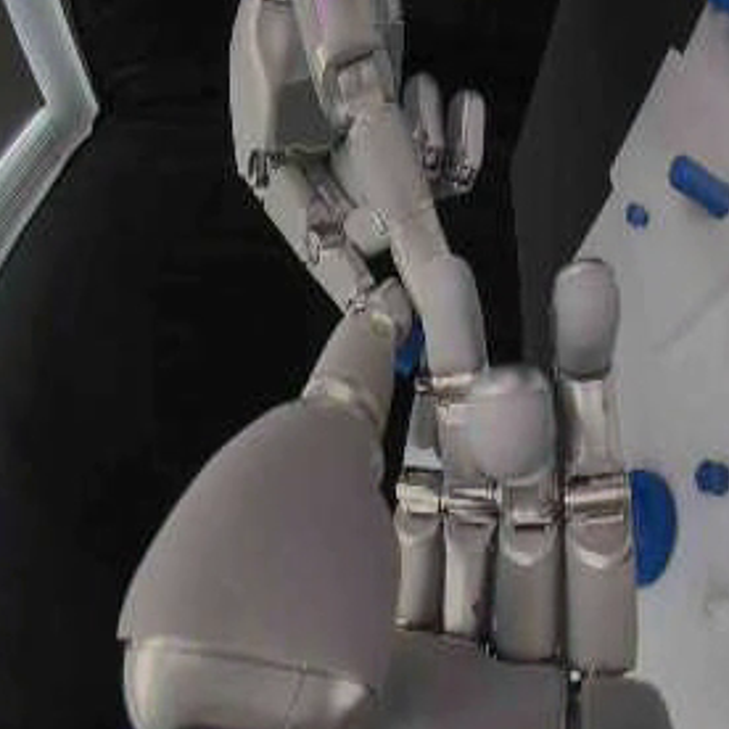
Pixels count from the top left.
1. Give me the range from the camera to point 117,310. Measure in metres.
0.745 m or so.
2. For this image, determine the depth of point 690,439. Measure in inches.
It's 6.3 in away.
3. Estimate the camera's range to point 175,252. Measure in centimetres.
Estimated at 81.4 cm.
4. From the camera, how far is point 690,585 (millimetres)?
Point 690,585 sits about 136 mm away.
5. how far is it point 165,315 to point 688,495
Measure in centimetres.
About 88.5 cm, straight-line.
